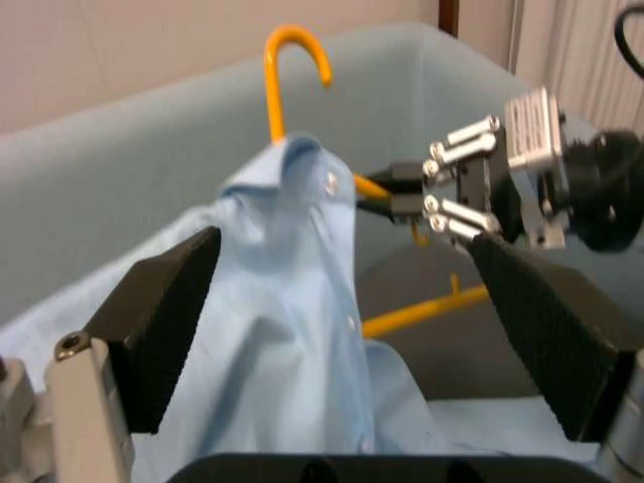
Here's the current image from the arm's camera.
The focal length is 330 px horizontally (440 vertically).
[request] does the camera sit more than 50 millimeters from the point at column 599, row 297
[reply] Yep.
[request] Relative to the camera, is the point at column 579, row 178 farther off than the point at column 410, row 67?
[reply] Nope.
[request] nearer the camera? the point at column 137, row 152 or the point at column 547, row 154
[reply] point at column 547, row 154
